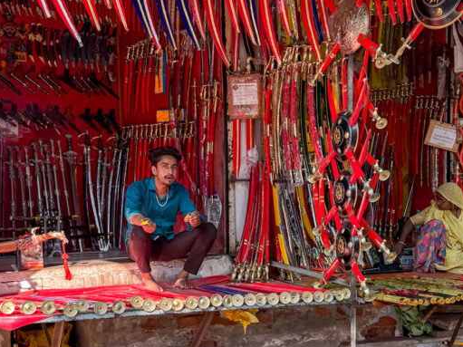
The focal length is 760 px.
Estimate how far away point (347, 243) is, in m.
4.383
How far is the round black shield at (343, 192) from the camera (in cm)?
432.4
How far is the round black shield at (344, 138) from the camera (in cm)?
433.6
